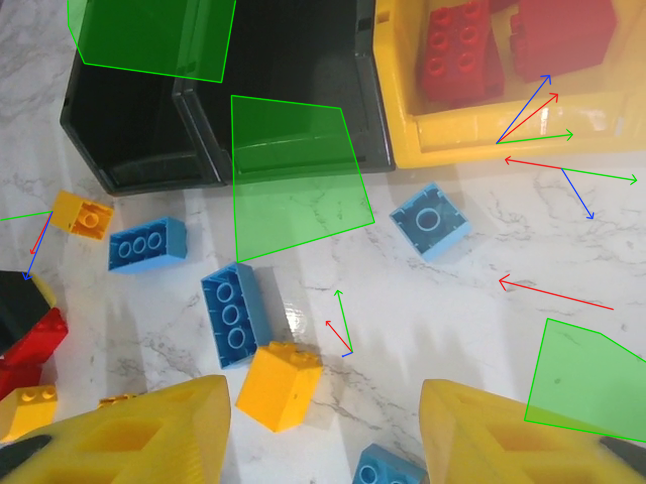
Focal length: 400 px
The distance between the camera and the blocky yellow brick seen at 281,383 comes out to 9 inches.
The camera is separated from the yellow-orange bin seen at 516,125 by 8 inches.
